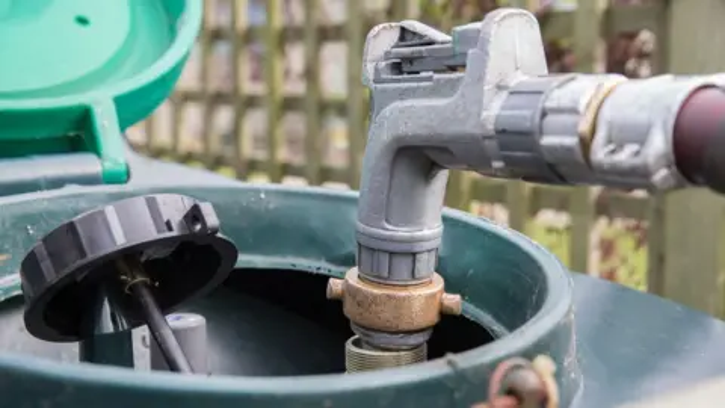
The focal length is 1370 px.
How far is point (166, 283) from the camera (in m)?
1.069
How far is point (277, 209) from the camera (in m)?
1.273
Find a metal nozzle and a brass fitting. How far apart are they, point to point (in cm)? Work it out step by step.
Metal nozzle: at (379, 357), depth ≈ 100.3 cm
Brass fitting: at (393, 302), depth ≈ 99.0 cm
Difference in the image plane ≈ 4.2 cm
Depth difference = 100.3 - 99.0 = 1.3 cm
Total distance = sqrt(difference in the image plane^2 + depth difference^2) = sqrt(4.2^2 + 1.3^2) = 4.4 cm
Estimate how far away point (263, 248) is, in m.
1.273
